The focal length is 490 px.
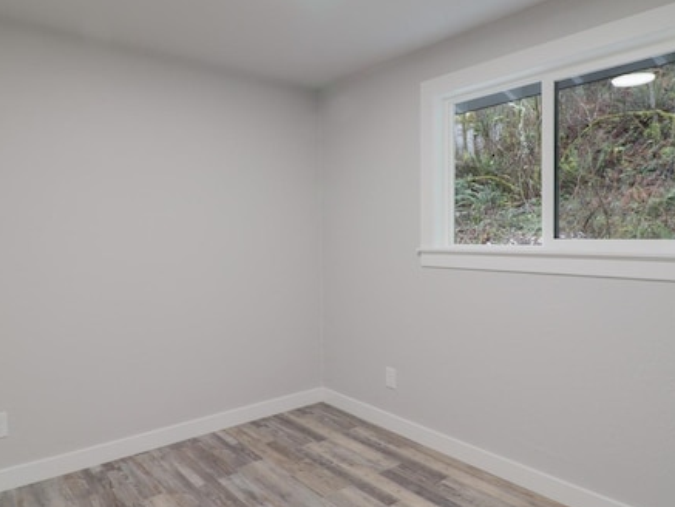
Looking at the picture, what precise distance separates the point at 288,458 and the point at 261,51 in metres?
2.42

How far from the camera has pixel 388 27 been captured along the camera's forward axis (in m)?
2.64

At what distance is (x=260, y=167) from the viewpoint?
3450 millimetres

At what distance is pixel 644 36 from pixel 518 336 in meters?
1.45

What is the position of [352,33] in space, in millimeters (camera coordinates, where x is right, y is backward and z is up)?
(79, -2712, 1212)

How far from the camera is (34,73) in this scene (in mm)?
2507

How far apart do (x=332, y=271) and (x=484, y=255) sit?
4.31 ft

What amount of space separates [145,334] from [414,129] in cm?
207

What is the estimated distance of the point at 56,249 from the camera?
257cm

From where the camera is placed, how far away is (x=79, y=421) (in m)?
2.65

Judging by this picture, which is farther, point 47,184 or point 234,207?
point 234,207

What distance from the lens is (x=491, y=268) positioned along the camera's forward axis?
2.66 m

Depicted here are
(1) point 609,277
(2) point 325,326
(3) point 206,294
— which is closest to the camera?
(1) point 609,277

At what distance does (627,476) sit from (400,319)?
142cm

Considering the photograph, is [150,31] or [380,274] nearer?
[150,31]

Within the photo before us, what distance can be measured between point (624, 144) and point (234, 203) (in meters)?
2.27

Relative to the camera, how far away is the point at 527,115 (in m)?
2.68

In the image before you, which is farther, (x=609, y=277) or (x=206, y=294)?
(x=206, y=294)

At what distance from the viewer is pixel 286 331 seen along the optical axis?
3608 mm

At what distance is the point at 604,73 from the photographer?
7.76 feet

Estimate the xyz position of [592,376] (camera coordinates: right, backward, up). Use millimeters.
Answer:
(1169, -2302, -568)

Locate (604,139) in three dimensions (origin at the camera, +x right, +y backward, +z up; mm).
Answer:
(1258, -2386, 536)

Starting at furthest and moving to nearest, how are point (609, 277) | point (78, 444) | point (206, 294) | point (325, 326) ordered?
point (325, 326)
point (206, 294)
point (78, 444)
point (609, 277)
